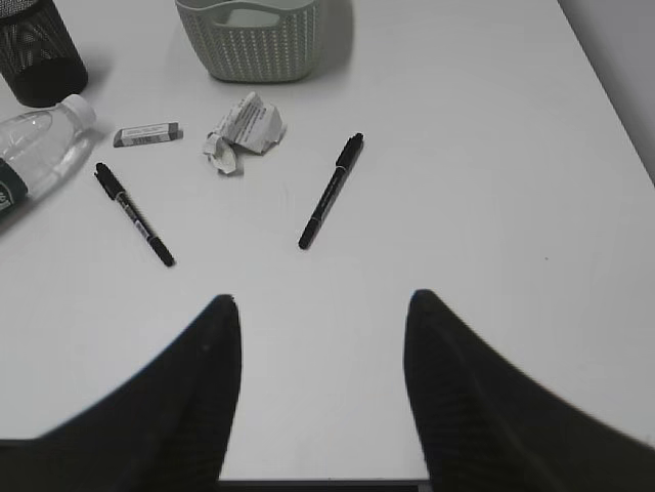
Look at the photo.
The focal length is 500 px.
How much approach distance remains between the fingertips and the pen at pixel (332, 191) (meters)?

The forward distance from the fingertips along the approach axis to the pen at pixel (332, 191) is 0.311 meters.

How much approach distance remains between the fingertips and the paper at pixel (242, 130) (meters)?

The forward distance from the fingertips along the approach axis to the paper at pixel (242, 130) is 0.361 meters.

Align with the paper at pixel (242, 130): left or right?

The paper at pixel (242, 130) lies to the gripper's left.

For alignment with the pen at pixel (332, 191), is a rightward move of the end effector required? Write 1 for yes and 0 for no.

1

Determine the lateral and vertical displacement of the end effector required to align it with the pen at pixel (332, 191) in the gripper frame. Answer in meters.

Aligning the claw with the pen at pixel (332, 191) in the gripper's frame takes 0.012 meters to the right and 0.079 meters down.

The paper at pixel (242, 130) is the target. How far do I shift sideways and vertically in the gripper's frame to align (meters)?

To center the paper at pixel (242, 130) on the tool axis, the gripper moves 0.069 meters to the left and 0.037 meters down.

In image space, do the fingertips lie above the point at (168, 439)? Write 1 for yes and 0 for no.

1.

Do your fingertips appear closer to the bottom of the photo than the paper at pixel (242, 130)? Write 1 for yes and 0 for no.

1.

